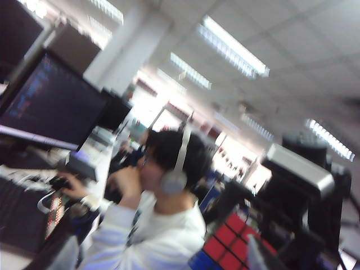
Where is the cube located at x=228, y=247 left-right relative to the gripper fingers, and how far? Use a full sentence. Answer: Lining my fingers up with the cube located at x=228, y=247 takes a sideways move of 5.3 centimetres right.
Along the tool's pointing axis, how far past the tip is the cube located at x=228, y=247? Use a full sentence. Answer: The cube located at x=228, y=247 lies ahead of the gripper tips, along the gripper axis, by 11.1 centimetres.
